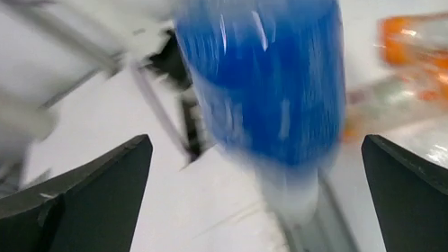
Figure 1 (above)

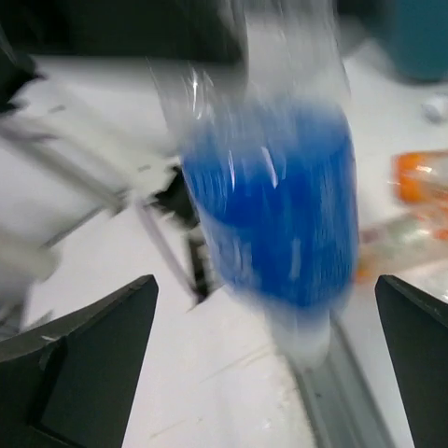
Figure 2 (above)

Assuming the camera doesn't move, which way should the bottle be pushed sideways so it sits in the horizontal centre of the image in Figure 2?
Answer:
left
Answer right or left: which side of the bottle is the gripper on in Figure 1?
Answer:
left
